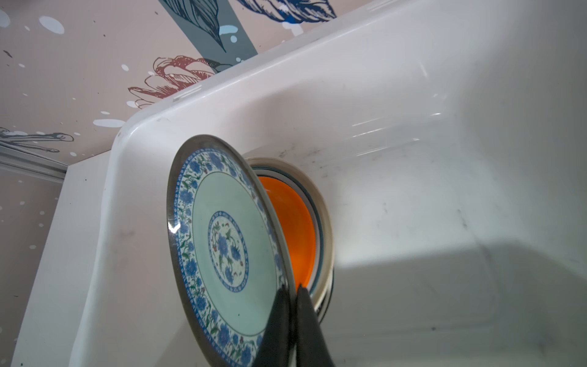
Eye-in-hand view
Which is further off, point (135,39) or point (430,93)? Use a full sentence. Answer: Of the two, point (135,39) and point (430,93), the farther is point (135,39).
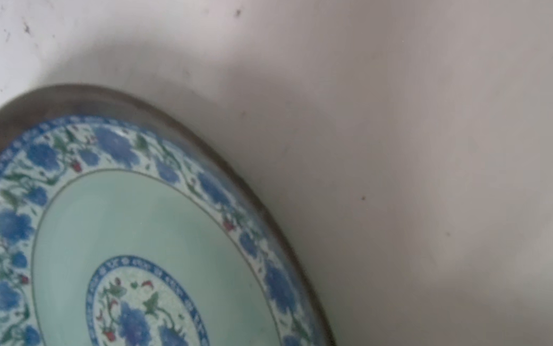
Which is further off, point (503,92) or point (153,294)? Use a full sentence. Answer: Of the two, point (503,92) and point (153,294), the farther is point (153,294).
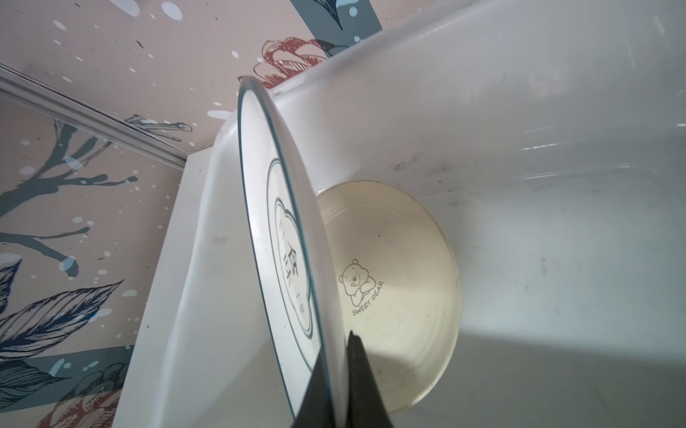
Which is further off, point (421,71) or point (345,348)? Use a full sentence. Answer: Of the two, point (421,71) and point (345,348), the farther is point (421,71).
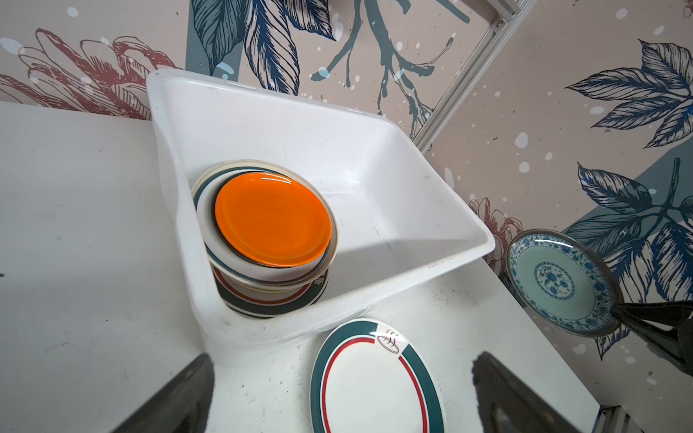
Which is further off, point (195,294) or point (570,127)? Use a full sentence. Answer: Of the two, point (195,294) and point (570,127), the farther is point (570,127).
